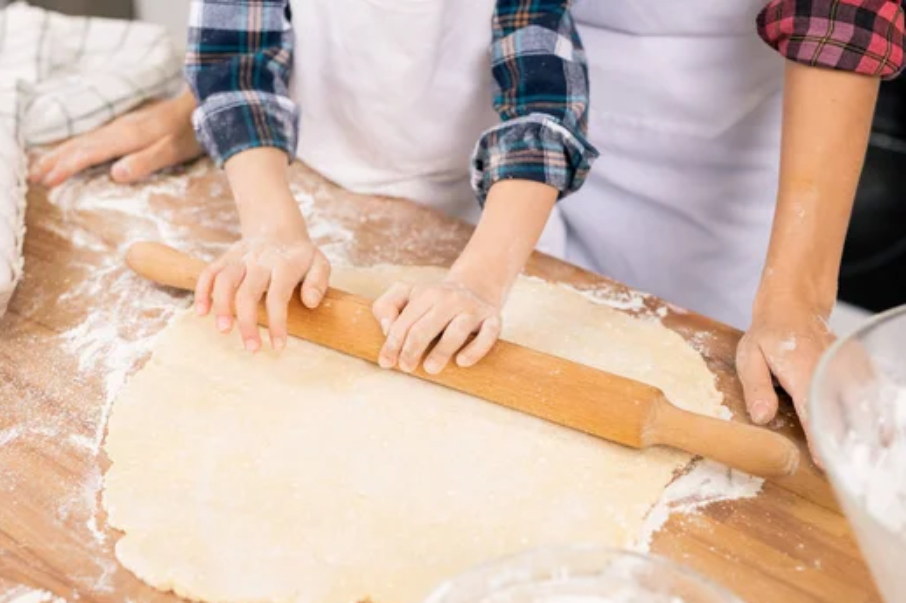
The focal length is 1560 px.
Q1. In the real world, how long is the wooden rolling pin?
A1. 40.8 cm.

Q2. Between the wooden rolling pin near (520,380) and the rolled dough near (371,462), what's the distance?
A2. 10.2 cm.

